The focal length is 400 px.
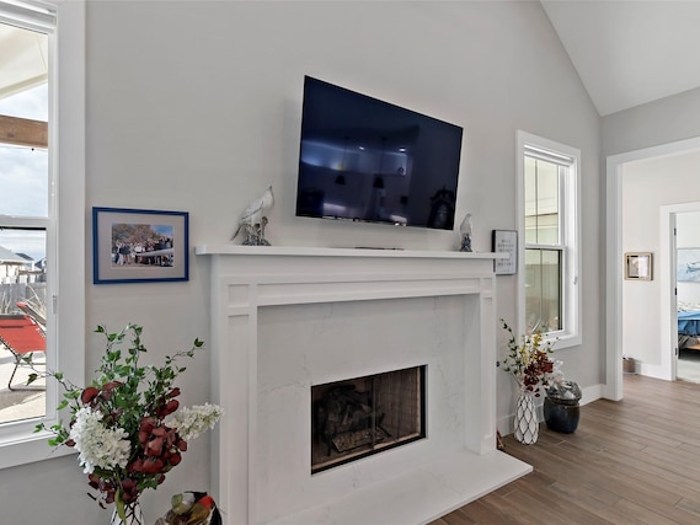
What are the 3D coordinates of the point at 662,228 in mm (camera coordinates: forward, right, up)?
(4774, 3779, 417)

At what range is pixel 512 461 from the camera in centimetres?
256

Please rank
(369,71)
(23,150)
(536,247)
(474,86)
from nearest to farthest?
(23,150) < (369,71) < (474,86) < (536,247)

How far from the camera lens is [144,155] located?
5.59 feet

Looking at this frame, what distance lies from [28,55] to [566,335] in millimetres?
4145

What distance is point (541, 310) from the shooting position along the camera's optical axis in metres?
3.54

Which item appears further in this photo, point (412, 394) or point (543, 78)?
point (543, 78)

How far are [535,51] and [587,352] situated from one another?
2783 millimetres

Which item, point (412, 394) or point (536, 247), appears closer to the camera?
point (412, 394)

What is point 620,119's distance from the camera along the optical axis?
3821 mm

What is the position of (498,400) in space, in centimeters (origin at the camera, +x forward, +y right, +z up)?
(303, 114, -105)

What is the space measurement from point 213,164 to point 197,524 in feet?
4.87

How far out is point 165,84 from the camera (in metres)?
1.75

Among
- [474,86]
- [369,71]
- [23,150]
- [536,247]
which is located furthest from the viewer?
[536,247]

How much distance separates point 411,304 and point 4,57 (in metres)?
2.24

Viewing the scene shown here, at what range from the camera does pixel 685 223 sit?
24.5 ft

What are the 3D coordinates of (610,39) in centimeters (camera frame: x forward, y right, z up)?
(334, 221, 188)

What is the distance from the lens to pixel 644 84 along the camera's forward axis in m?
3.52

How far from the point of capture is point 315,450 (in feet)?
7.28

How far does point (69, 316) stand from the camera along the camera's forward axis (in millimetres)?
1557

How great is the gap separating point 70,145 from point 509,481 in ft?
9.30

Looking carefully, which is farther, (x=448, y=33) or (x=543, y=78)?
(x=543, y=78)

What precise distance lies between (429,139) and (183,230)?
1.54 metres
